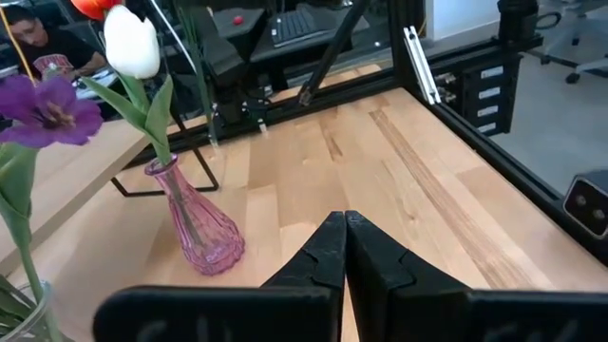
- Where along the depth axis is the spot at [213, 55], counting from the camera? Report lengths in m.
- Maybe 0.550 meters.
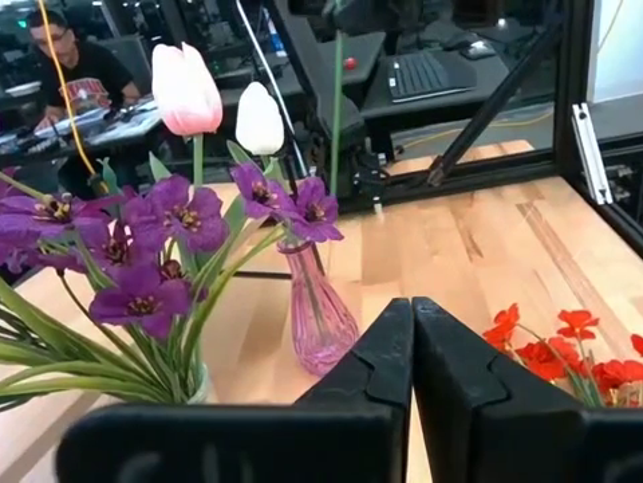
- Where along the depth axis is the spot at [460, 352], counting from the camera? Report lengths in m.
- Maybe 0.072 meters.
